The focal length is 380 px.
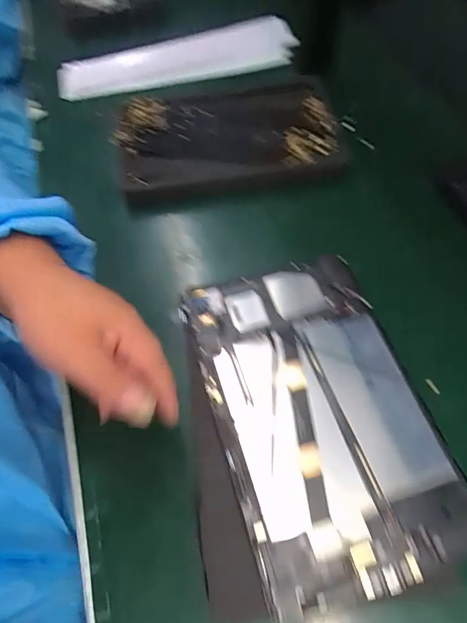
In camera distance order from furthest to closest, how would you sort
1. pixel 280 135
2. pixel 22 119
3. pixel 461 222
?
pixel 22 119 → pixel 280 135 → pixel 461 222

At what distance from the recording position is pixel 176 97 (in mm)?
487

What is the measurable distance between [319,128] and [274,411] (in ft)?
1.067

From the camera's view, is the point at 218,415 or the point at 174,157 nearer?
the point at 218,415

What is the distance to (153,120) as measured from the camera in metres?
0.466

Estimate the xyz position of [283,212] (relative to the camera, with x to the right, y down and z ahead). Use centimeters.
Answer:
(5.6, -11.0, 43.5)

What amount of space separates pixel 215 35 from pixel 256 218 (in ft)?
0.982

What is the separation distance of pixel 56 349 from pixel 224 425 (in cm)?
12.8

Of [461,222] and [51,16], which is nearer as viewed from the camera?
[461,222]

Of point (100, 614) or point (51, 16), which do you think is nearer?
point (100, 614)

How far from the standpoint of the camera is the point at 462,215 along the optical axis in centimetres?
38.9

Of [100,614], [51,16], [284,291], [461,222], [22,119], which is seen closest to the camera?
[100,614]

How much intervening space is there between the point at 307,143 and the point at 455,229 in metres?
0.182

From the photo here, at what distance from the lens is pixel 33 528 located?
0.237 m

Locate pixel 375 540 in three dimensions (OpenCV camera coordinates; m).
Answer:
(0.090, 0.144, 0.228)

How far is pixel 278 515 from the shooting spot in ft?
0.790

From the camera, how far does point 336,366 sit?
0.293 metres

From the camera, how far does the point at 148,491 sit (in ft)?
0.929

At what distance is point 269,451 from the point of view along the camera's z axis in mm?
263

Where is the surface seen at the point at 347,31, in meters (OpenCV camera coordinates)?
(0.172, -0.420, 0.602)

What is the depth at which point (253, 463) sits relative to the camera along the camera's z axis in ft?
0.852

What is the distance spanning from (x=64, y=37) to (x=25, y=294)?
620 mm

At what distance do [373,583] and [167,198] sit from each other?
1.268 ft
